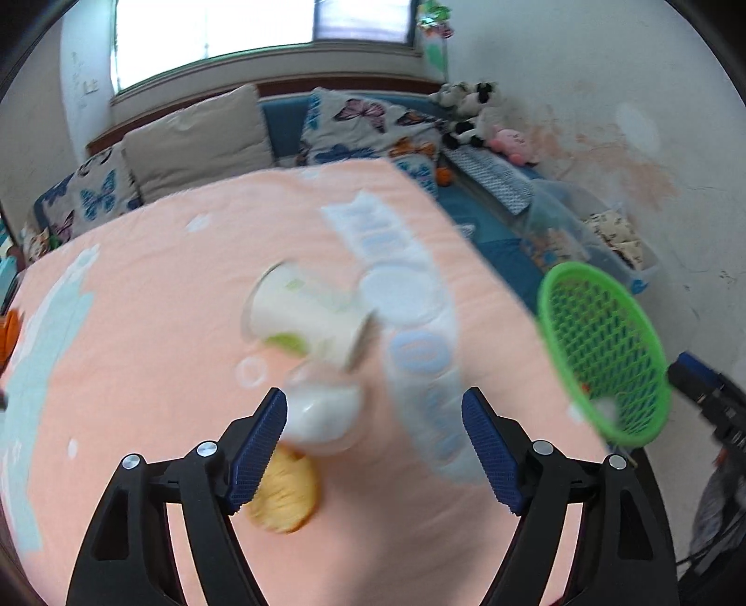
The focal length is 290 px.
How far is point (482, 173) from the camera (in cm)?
97.9
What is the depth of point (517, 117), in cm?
91.6
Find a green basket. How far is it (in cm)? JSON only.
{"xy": [602, 341], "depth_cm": 37.6}
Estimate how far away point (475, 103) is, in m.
0.928
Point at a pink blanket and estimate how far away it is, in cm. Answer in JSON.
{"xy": [146, 382], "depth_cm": 19.7}
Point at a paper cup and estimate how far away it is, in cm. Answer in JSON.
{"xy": [291, 310], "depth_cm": 19.2}
